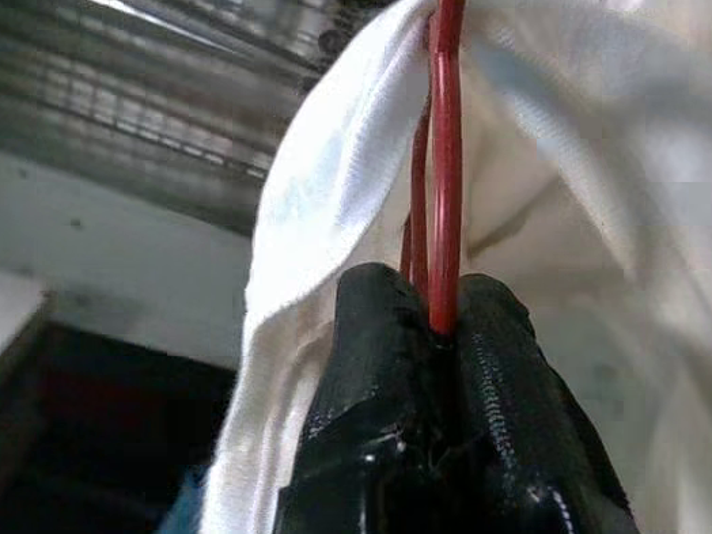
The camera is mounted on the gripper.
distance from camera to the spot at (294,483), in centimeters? 6.3 cm.
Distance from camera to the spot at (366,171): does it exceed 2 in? Yes.
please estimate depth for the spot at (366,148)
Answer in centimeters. 10.6 cm.
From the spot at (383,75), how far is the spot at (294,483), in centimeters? 7.2 cm.
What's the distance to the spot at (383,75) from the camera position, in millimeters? 102 mm.
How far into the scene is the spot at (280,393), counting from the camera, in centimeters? 11.8 cm.
